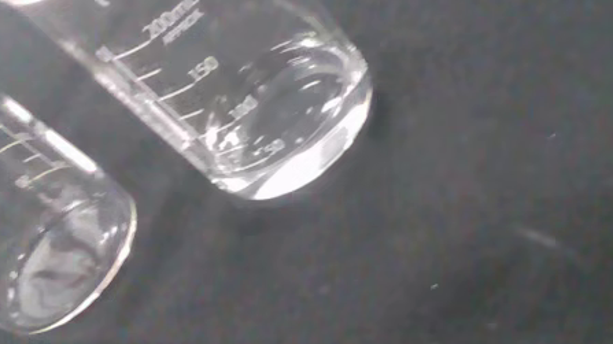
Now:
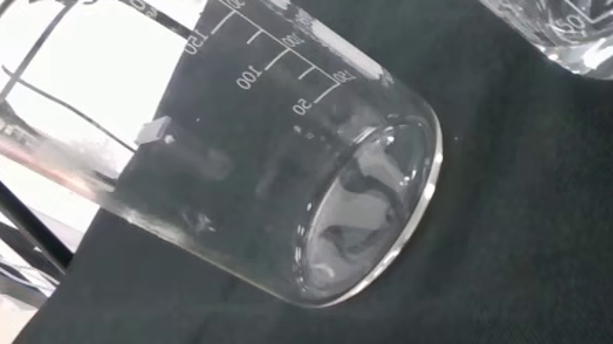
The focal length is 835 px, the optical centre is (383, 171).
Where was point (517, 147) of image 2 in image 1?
[188, 231]
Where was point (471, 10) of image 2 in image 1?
hidden
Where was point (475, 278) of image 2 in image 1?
[152, 316]
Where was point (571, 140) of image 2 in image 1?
[221, 231]
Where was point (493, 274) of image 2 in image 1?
[164, 314]
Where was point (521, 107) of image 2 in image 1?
[193, 203]
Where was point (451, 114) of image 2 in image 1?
[145, 201]
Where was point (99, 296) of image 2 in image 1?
out of view
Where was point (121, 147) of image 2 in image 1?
out of view
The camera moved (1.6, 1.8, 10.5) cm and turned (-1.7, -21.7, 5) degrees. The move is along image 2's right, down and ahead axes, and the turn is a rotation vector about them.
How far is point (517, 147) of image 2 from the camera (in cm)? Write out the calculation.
Same point in image 1: (188, 231)
Lens distortion: small
With the camera's turn undone = (188, 231) rotated by (1.7, 21.7, -5) degrees = (513, 208)
Disparity in y = 208 - 147 = 61 px
Pixels from centre = 208 - 171 = 37 px
Depth = (focal length · move down - pixels from centre · move ahead) / disparity = (835 · 1.8 - 37 · 10.5) / 61 = (1503 - 388.5) / 61 = 1114.5 / 61 = 18.3 cm
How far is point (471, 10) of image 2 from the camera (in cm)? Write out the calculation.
Same point in image 1: hidden, so can't triangulate
Depth by eye ≈ 23.4 cm
